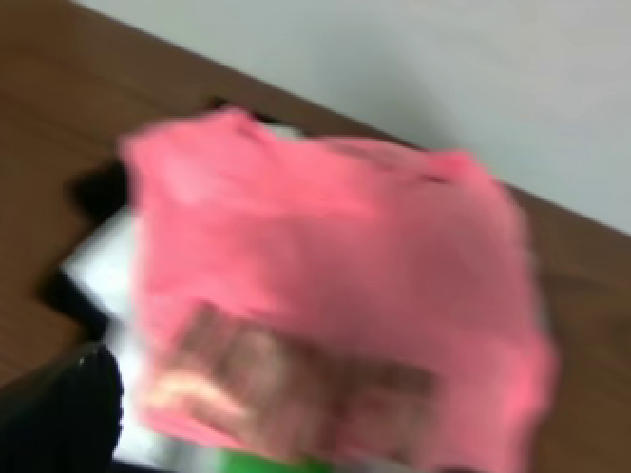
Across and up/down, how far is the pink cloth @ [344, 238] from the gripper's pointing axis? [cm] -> Move the gripper 3.6 cm to the left and 14.7 cm down.
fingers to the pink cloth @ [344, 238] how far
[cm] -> I estimate 29.6 cm.
